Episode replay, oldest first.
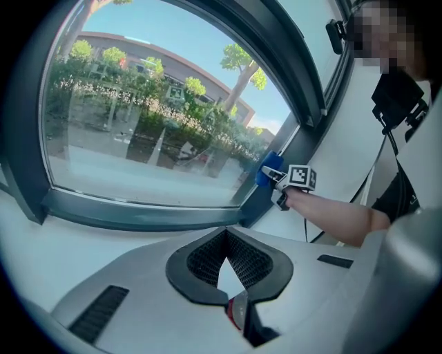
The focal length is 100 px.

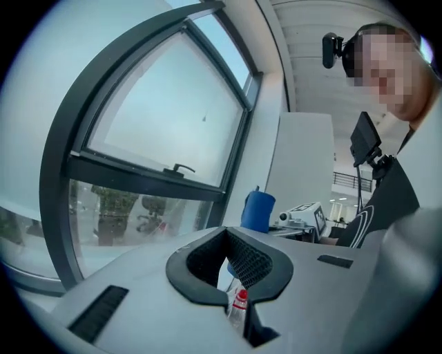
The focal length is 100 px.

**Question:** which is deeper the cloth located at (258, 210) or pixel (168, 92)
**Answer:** Pixel (168, 92)

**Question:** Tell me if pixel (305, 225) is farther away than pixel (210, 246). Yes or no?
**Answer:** Yes

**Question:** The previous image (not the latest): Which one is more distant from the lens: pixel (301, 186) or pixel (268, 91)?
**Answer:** Pixel (268, 91)

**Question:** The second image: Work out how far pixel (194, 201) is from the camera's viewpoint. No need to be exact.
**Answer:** 77 centimetres

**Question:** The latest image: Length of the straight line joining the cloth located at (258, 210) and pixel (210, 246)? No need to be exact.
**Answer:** 10 centimetres

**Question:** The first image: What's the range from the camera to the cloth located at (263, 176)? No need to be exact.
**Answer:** 40 centimetres

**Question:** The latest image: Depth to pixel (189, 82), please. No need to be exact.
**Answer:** 44 centimetres

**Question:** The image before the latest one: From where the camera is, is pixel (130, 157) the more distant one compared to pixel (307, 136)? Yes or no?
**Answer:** No

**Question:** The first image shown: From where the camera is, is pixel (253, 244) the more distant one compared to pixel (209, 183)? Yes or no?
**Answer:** No

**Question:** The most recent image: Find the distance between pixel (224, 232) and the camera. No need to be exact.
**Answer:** 10 centimetres

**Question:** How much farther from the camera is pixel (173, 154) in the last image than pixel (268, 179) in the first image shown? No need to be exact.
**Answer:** 9 centimetres

